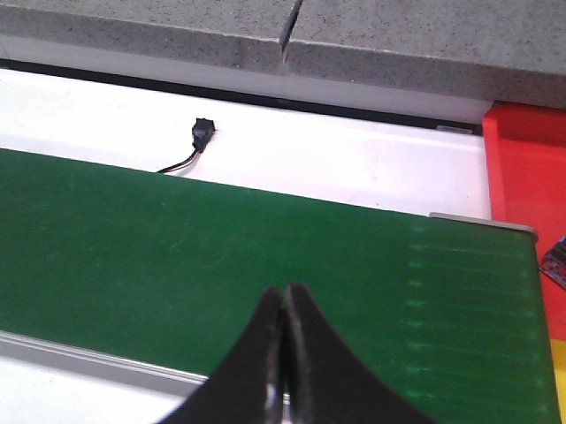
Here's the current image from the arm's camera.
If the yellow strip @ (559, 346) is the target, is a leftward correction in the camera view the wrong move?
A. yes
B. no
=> A
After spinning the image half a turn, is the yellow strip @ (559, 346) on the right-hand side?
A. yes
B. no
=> B
